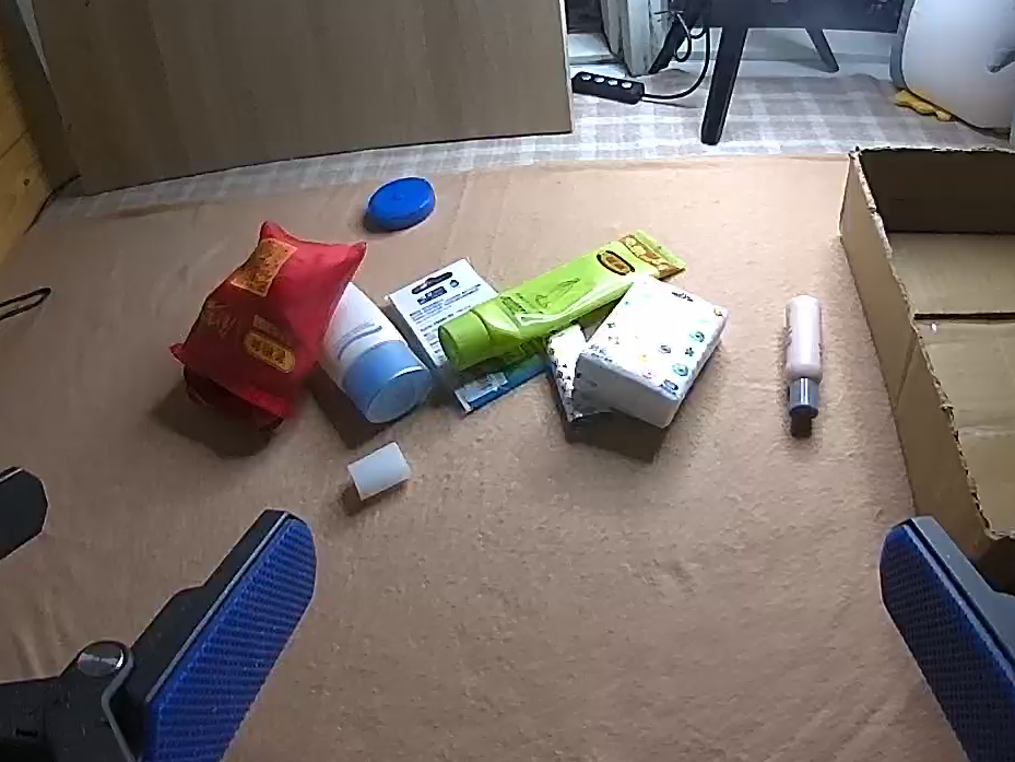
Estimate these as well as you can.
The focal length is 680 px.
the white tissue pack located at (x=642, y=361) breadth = 5.5 cm
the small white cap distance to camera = 32.1 cm
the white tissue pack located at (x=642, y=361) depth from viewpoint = 32.8 cm
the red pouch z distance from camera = 33.9 cm
